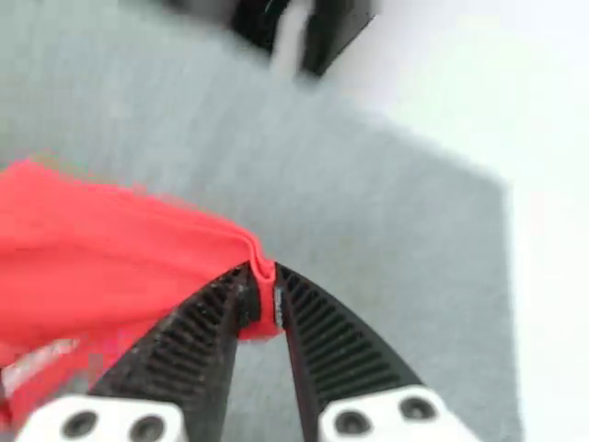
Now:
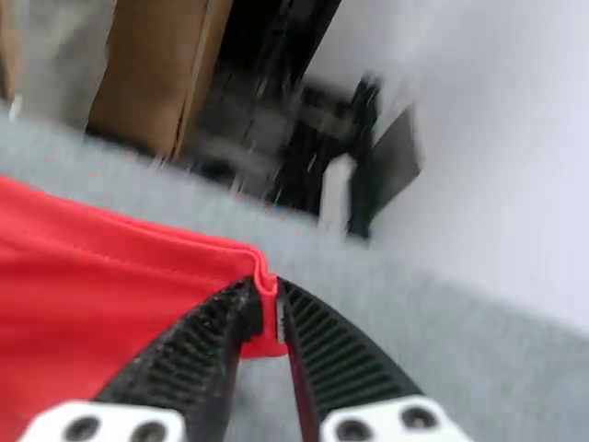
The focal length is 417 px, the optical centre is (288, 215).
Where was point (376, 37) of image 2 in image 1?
out of view
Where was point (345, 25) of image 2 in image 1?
out of view
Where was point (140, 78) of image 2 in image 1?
out of view
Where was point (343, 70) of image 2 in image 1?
out of view
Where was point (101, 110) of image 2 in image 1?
out of view
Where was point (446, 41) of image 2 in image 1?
out of view
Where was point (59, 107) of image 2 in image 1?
out of view
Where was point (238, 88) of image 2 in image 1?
out of view
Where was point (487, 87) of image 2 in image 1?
out of view
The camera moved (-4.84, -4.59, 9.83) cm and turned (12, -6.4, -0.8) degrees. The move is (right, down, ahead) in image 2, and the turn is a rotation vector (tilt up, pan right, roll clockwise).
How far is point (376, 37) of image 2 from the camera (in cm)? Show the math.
Same point in image 1: out of view, so can't triangulate
Estimated depth ≈ 122.3 cm
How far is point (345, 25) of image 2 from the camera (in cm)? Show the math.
Same point in image 1: out of view, so can't triangulate
Estimated depth ≈ 122.6 cm
